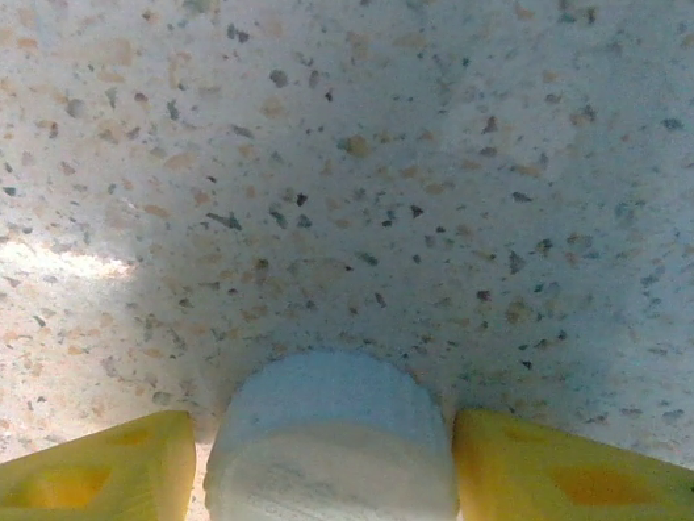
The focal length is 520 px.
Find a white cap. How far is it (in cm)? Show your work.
Location: (333, 451)
Endpoints: (210, 453), (450, 453)
Apparent size = 450 - 210 = 240 px
Real size: about 3.7 cm
Depth = focal length * real size / apparent size = 520 * 3.7 / 240 = 8.0 cm
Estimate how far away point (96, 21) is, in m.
0.07
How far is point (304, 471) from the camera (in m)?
0.08
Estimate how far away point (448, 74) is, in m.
0.07
